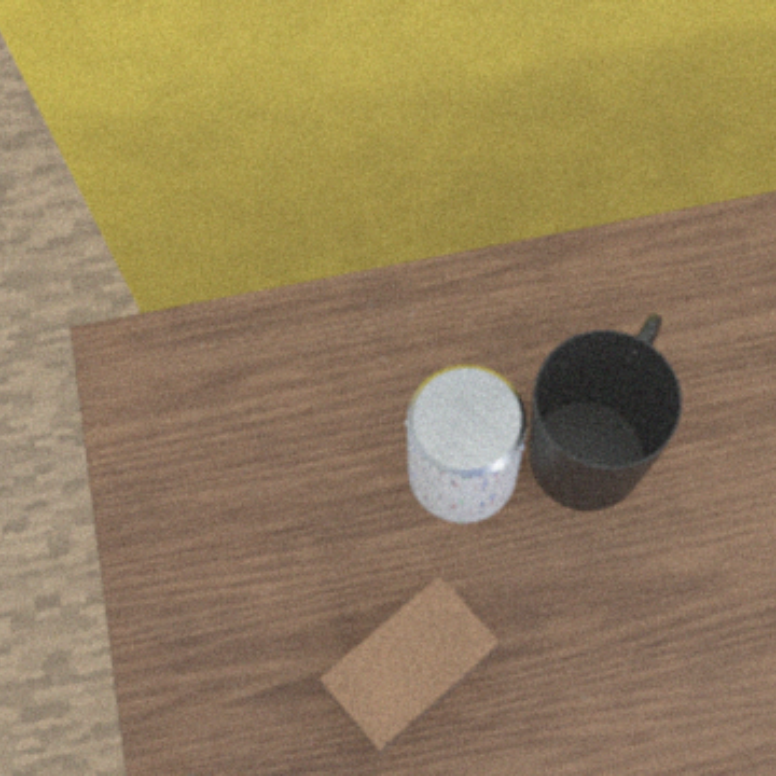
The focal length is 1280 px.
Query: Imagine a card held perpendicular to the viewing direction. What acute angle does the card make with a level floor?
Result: roughly 21°
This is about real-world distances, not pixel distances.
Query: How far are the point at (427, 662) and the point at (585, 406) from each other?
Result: roughly 0.22 meters
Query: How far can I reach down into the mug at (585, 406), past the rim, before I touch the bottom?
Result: roughly 0.11 meters
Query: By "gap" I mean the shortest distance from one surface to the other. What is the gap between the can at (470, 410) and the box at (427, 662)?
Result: roughly 0.05 meters
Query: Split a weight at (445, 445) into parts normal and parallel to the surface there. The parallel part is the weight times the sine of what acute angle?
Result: roughly 0°
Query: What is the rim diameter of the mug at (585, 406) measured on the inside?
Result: roughly 0.09 meters
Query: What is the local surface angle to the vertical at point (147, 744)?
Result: roughly 90°
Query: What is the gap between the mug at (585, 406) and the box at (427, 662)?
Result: roughly 0.10 meters
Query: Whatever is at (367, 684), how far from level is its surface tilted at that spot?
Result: roughly 0°
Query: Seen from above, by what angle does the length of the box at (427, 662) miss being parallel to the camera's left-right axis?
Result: roughly 40°
